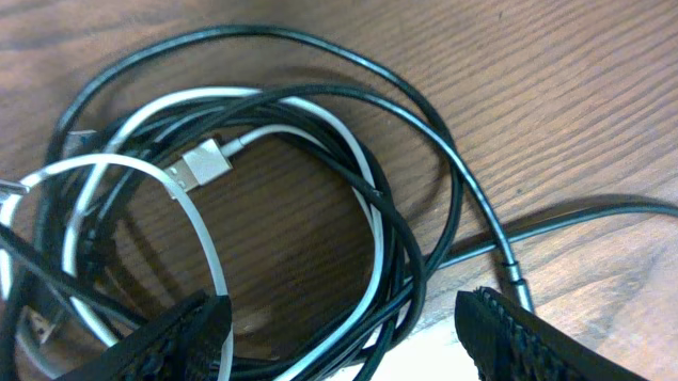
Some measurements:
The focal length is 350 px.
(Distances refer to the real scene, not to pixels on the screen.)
Prompt: Determine the distance from point (x=95, y=253) to point (x=529, y=27).
Response: 20.2cm.

Prompt: distance camera point (x=27, y=316)
Response: 12.9cm.

Prompt: I'd like to know the distance between point (x=189, y=112) and point (x=27, y=316).
Response: 9.7cm.

Prompt: I'd like to know which is nearer the camera: point (x=189, y=112) or point (x=529, y=27).
Response: Point (x=189, y=112).

Prompt: Could you estimate how far point (x=95, y=253) is from the camera?
Response: 13.1cm.

Prompt: i need the depth for point (x=420, y=224)
Response: 14.0cm.

